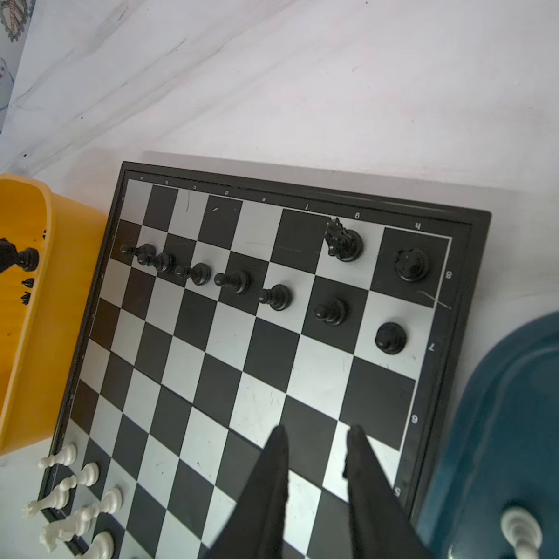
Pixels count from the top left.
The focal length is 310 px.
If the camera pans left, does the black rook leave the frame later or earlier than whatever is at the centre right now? earlier
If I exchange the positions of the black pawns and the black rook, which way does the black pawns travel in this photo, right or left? right
